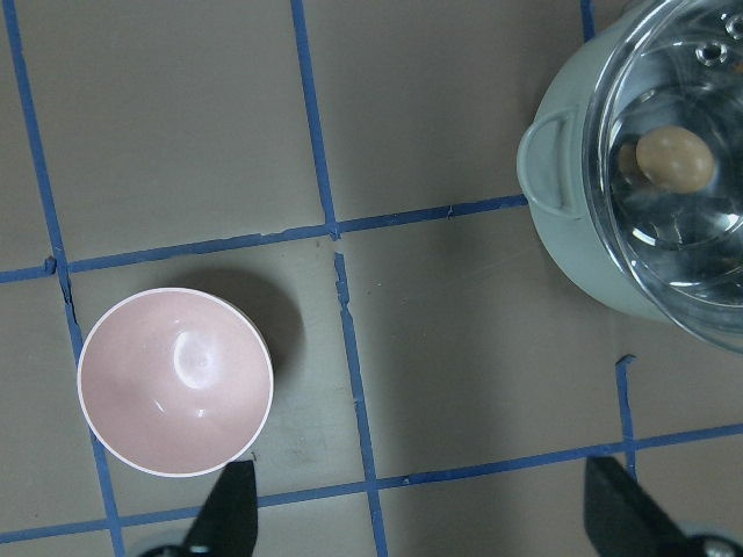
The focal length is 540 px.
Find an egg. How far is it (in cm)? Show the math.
Pixel: (677, 161)
Edge pixels: (648, 132), (703, 187)
Size in the image = √((703 − 648)² + (187 − 132)²) = 78 px
Real size ≈ 5.7 cm
Depth = focal length × real size ÷ size in the image = 540 × 5.7 ÷ 78 = 39.5 cm
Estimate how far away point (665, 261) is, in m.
0.432
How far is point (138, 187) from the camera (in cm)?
46.5
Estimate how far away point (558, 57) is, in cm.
45.9
